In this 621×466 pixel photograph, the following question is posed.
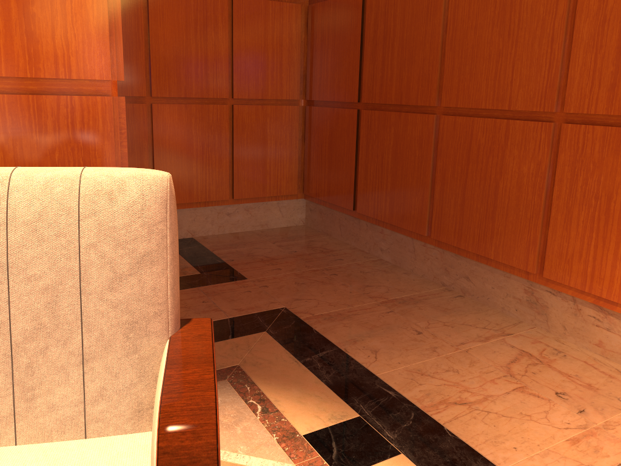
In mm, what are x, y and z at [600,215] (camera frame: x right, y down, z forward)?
(1282, 16, 2375)

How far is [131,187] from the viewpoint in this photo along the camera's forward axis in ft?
4.00

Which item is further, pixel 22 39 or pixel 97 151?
pixel 97 151

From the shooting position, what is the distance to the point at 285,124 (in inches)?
175

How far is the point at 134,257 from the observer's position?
48.0 inches

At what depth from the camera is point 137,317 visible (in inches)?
48.4

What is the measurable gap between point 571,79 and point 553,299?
1.06 meters

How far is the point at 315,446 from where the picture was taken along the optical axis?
179cm

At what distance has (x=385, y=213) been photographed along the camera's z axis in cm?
371

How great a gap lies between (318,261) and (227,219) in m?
1.02

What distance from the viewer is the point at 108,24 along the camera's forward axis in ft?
5.46

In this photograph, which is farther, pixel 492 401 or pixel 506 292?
pixel 506 292

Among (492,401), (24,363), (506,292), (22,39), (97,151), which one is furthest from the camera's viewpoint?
(506,292)

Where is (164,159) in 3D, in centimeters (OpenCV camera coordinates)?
(-109, -39, 401)

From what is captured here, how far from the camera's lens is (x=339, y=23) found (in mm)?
3982

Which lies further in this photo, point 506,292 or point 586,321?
point 506,292

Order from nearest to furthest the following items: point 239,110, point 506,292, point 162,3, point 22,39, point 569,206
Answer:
point 22,39, point 569,206, point 506,292, point 162,3, point 239,110

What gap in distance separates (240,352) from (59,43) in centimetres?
147

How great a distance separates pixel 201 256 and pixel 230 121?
113 cm

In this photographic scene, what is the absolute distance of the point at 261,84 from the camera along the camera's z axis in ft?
14.0

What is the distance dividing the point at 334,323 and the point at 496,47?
1.65m

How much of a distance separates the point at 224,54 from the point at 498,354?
113 inches

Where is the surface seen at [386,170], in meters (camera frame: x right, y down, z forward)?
(0.52, -0.28, 3.65)
